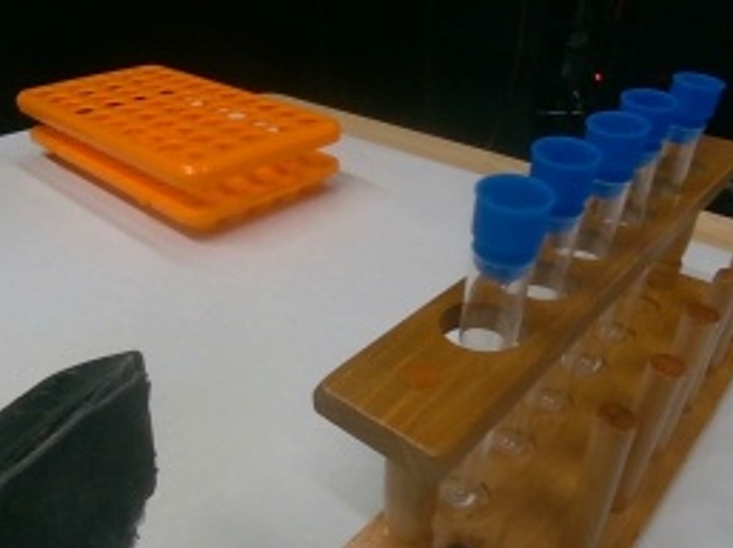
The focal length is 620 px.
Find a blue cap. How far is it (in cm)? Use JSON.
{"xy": [566, 158], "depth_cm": 15.2}
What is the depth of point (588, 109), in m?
1.87
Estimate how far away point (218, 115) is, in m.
0.43
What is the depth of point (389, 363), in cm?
14.5
